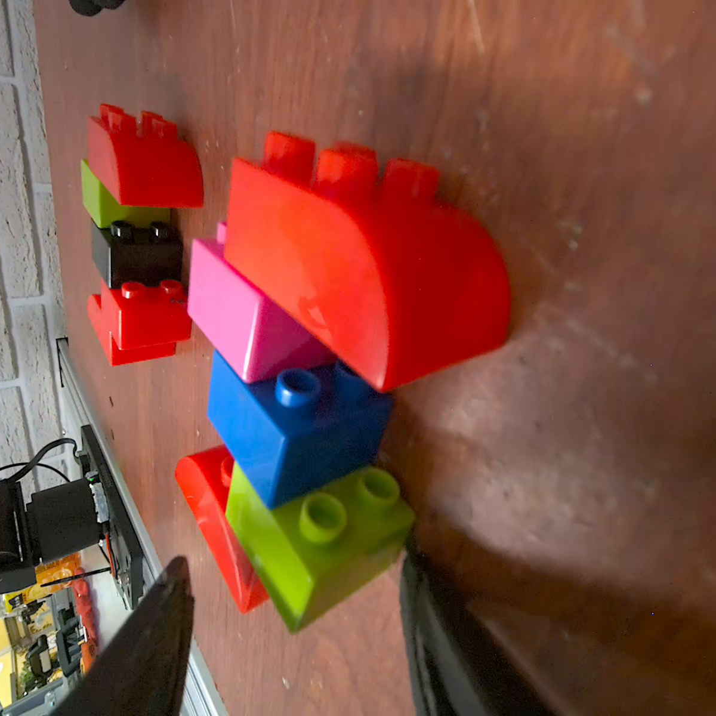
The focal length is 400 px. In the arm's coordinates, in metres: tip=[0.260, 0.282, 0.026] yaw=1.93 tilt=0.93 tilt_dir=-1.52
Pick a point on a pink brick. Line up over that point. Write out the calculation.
Pink brick: pixel (255, 334)
Going straight down, the gripper lands at: (303, 580)
Error right in the image ≈ -0.006 m
Error up in the image ≈ 0.055 m
Image right, in the arm's axes = (cos(yaw), sin(yaw)) = (cos(1.93), sin(1.93)) = (-0.352, 0.936)
Image up, in the arm's axes = (-sin(yaw), cos(yaw)) = (-0.936, -0.352)
Move = error right · image right + error up · image up = -0.006 · (-0.352, 0.936) + 0.055 · (-0.936, -0.352) = (-0.049, -0.025) m
Goal = tip + move = (0.260, 0.282) + (-0.049, -0.025) = (0.211, 0.257) m
Distance to move = √((-0.049)² + (-0.025)²) = 0.055 m
Lined up before moving (within 0.02 m)? 0.055 ≥ 0.02, so no
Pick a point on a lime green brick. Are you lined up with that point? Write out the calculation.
Lime green brick: pixel (95, 190)
Going straight down, the gripper lands at: (303, 580)
Error right in the image ≈ -0.126 m
Error up in the image ≈ 0.093 m
Image right, in the arm's axes = (cos(yaw), sin(yaw)) = (cos(1.93), sin(1.93)) = (-0.352, 0.936)
Image up, in the arm's axes = (-sin(yaw), cos(yaw)) = (-0.936, -0.352)
Move = error right · image right + error up · image up = -0.126 · (-0.352, 0.936) + 0.093 · (-0.936, -0.352) = (-0.043, -0.151) m
Goal = tip + move = (0.260, 0.282) + (-0.043, -0.151) = (0.217, 0.131) m
Distance to move = √((-0.043)² + (-0.151)²) = 0.157 m
Lined up (within 0.02 m)? 0.157 ≥ 0.02, so no
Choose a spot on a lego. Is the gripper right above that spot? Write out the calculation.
Lego: pixel (318, 545)
Going straight down, the gripper lands at: (303, 580)
Error right in the image ≈ 0.010 m
Error up in the image ≈ 0.016 m
Image right, in the arm's axes = (cos(yaw), sin(yaw)) = (cos(1.93), sin(1.93)) = (-0.352, 0.936)
Image up, in the arm's axes = (-sin(yaw), cos(yaw)) = (-0.936, -0.352)
Move = error right · image right + error up · image up = 0.010 · (-0.352, 0.936) + 0.016 · (-0.936, -0.352) = (-0.018, 0.004) m
Goal = tip + move = (0.260, 0.282) + (-0.018, 0.004) = (0.242, 0.286) m
Distance to move = √((-0.018)² + 0.004²) = 0.018 m
Lined up (within 0.02 m)? 0.018 < 0.02, so yes
